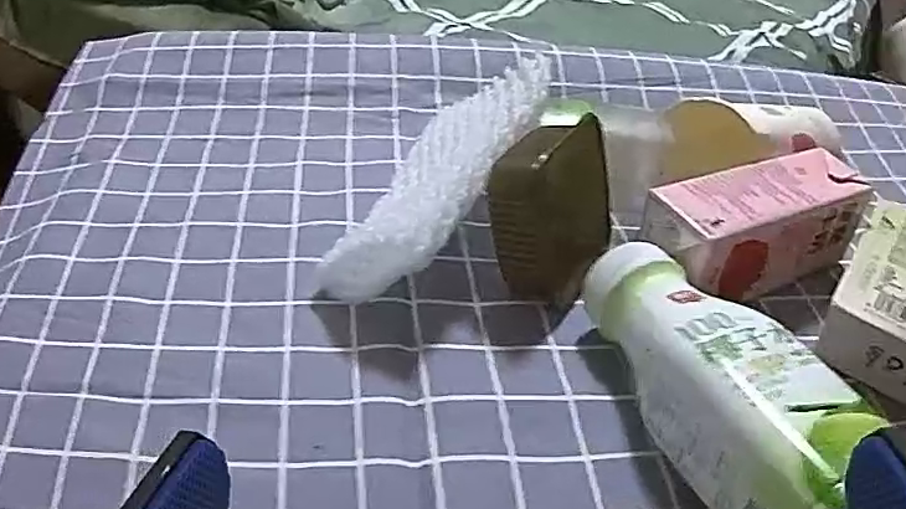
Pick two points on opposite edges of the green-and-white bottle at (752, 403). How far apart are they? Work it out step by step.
Actual span: about 5.7 cm
Endpoints: (673, 468), (814, 354)
Span in the image = sqrt((814 - 673)^2 + (468 - 354)^2) = 181 px
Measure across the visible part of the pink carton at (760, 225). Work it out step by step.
Actual span: about 5.9 cm
Endpoints: (745, 164), (776, 291)
Span in the image = sqrt((776 - 745)^2 + (291 - 164)^2) = 131 px
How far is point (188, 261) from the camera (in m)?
0.308
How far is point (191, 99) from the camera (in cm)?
41.3
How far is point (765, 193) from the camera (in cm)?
31.9
